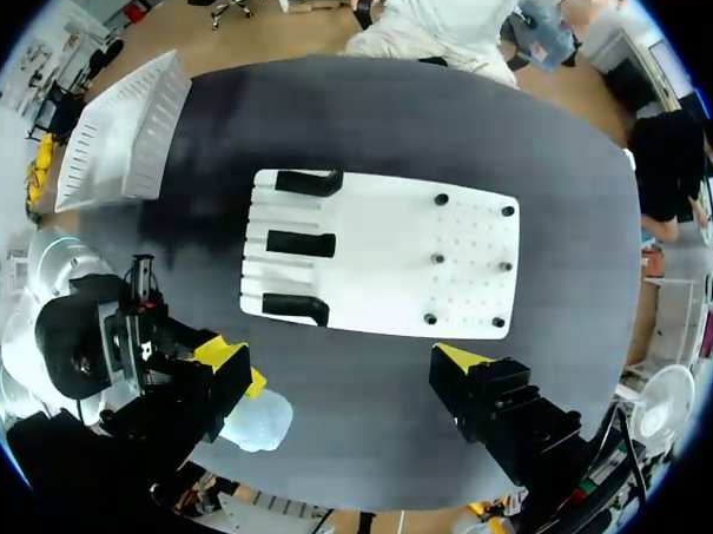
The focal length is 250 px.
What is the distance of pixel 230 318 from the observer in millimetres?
257

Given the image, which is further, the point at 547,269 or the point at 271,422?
the point at 547,269

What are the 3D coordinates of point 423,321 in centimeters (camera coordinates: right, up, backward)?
(6.8, -5.5, -24.1)

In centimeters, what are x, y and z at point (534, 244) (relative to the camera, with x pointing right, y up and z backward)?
(21.0, 2.5, -24.0)

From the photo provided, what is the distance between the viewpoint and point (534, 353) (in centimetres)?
24.1

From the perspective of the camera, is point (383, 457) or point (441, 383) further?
point (383, 457)

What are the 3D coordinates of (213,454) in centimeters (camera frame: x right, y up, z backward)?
(-22.4, -30.3, -26.4)

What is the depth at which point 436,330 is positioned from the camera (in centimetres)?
24.1

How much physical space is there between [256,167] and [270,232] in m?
0.095

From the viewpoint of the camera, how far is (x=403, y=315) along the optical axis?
24.2 centimetres

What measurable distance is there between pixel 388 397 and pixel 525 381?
0.215 metres

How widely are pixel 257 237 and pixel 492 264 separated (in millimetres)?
248

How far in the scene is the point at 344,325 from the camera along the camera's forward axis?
9.63 inches

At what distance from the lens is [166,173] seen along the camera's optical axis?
10.26 inches

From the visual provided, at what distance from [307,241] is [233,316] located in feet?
0.421

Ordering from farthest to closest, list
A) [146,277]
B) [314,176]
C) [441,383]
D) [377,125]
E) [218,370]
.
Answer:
[377,125], [314,176], [146,277], [441,383], [218,370]

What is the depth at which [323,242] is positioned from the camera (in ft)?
0.712

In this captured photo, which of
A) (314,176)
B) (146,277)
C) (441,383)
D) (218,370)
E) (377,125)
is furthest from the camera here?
(377,125)

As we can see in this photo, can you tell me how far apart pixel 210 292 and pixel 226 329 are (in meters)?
0.047

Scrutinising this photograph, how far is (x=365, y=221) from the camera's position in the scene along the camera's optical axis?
0.793 feet

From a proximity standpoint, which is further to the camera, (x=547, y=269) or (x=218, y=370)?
(x=547, y=269)

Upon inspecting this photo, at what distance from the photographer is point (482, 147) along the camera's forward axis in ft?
0.793

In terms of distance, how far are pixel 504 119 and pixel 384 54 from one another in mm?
494
